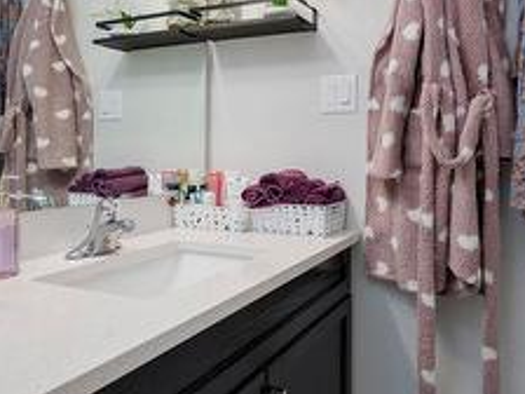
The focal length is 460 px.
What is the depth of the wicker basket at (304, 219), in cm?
134.7
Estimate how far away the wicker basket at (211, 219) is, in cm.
146.5
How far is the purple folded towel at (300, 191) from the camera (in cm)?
137.1
